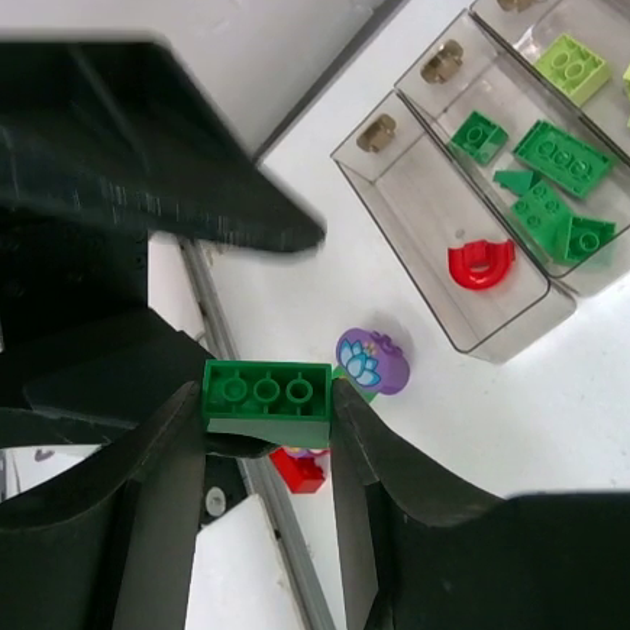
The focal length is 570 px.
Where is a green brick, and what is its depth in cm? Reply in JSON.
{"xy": [275, 401], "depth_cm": 14.0}
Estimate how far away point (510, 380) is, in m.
0.430
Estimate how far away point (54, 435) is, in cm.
15.8
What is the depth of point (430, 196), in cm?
51.1
